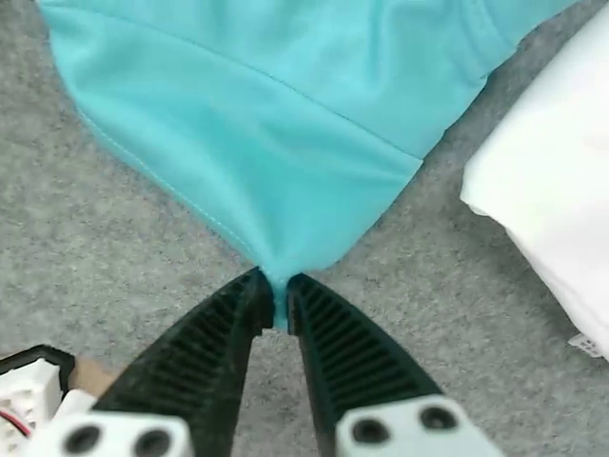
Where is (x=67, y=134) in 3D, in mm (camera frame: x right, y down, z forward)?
(-95, -37, 167)

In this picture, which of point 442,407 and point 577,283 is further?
point 577,283

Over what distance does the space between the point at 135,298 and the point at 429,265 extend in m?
0.131

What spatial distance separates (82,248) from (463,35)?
172 mm

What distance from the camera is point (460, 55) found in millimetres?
154

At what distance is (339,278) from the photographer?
191 millimetres

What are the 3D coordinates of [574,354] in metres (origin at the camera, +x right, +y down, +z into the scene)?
(0.128, 0.061, 0.210)

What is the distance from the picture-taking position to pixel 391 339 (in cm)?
10.2

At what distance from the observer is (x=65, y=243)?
181mm

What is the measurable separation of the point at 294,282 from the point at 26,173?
12.1 centimetres

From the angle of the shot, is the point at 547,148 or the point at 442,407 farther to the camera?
the point at 547,148

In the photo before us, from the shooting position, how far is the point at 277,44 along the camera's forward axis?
5.97 inches

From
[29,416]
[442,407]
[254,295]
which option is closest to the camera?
[442,407]

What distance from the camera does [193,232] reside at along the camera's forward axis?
7.17 inches

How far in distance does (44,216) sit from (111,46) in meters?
0.077

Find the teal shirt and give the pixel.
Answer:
(257, 143)

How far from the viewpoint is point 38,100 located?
0.162 metres

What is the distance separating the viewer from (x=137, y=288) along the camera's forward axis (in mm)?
189
